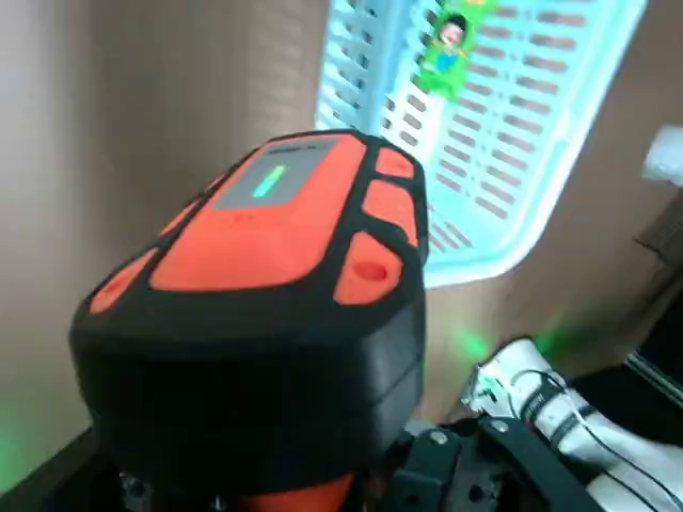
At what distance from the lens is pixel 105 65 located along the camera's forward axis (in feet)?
1.168

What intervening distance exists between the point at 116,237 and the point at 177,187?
8.4 cm

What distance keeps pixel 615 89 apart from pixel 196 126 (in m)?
0.621

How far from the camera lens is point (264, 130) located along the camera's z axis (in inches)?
17.50

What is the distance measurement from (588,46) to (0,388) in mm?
703

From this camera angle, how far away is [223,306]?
0.204 ft

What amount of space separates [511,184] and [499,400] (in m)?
0.616

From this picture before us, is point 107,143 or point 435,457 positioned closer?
point 435,457

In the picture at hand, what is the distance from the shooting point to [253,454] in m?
0.061

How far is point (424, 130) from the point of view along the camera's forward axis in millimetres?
531

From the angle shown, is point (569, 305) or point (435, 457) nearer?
point (435, 457)

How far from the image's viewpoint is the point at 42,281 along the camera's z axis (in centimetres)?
43.0

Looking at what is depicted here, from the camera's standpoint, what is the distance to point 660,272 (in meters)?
1.082

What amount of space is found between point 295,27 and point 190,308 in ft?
1.361

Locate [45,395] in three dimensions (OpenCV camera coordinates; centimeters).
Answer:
(-36.6, 16.4, 50.4)

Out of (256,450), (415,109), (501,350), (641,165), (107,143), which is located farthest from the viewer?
(501,350)

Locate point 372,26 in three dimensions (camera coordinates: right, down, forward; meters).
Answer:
(0.023, -0.181, 0.316)

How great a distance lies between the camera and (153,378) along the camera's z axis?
57 millimetres

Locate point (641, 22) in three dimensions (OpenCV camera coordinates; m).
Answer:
(0.422, -0.338, 0.581)

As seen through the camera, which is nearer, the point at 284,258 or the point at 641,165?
the point at 284,258

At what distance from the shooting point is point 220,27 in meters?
0.376

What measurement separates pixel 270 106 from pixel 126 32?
14.1 centimetres

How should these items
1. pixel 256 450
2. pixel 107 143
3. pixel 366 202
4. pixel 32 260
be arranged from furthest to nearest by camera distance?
pixel 32 260 → pixel 107 143 → pixel 366 202 → pixel 256 450
